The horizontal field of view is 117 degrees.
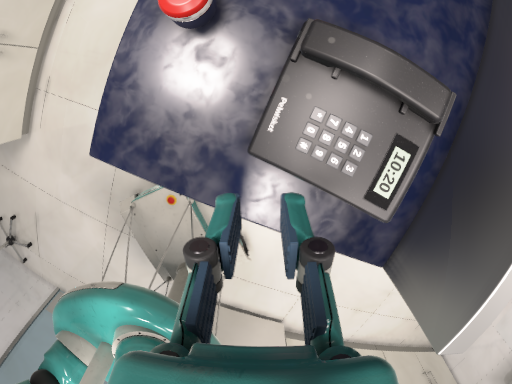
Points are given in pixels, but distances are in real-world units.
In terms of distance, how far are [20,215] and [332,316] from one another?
223.0 centimetres

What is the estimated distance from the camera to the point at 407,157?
0.256 metres

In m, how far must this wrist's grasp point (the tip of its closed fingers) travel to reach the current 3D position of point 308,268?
0.049

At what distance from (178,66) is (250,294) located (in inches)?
56.90

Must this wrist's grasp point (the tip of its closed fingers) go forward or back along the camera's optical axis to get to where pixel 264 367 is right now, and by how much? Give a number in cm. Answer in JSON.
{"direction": "back", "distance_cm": 8.8}

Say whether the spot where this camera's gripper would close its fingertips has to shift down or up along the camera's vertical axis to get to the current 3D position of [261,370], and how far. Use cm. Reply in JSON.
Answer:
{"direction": "down", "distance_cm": 2.1}

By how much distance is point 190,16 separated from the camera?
0.224 metres

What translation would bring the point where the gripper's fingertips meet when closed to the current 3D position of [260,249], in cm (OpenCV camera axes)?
(2.3, 30.1, 123.1)

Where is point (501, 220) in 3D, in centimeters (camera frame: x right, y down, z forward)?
(29.6, 3.4, 19.7)

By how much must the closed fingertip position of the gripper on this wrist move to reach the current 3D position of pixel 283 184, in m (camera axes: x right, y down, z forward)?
(0.035, -0.029, 0.207)

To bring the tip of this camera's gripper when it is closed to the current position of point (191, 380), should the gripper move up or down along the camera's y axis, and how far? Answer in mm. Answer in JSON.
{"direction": "down", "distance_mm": 22}

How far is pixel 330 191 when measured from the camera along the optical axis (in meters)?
0.292

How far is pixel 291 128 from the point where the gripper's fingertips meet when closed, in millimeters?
182

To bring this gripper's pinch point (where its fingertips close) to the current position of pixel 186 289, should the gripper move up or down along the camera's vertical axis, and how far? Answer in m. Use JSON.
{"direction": "down", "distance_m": 0.020}

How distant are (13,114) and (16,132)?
0.123 meters

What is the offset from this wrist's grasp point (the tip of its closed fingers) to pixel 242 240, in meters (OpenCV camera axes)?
(-0.075, 0.244, 1.199)

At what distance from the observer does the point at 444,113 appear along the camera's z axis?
0.732 ft

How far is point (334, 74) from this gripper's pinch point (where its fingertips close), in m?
0.206

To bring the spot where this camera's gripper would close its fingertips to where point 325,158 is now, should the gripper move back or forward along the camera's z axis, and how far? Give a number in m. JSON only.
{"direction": "forward", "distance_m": 0.149}

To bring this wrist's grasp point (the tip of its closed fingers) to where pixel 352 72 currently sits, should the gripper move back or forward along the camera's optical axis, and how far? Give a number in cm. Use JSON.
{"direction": "forward", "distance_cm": 9.1}
